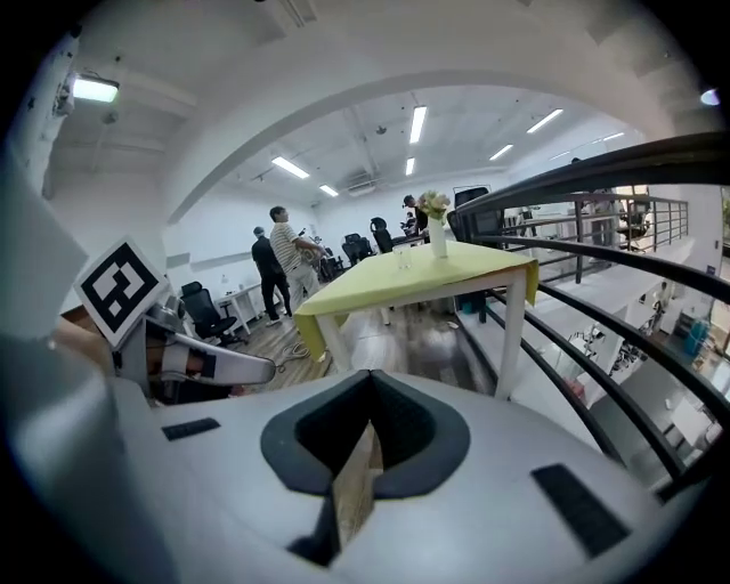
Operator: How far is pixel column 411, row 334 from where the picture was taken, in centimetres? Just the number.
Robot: 163.2
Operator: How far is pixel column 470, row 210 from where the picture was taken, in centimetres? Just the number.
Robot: 99.3
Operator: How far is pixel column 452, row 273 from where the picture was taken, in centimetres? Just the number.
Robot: 51.2
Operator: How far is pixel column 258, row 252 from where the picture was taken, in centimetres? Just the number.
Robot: 299.1
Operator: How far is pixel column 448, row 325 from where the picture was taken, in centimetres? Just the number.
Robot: 157.5
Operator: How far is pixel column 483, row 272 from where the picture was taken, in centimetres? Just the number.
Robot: 46.4
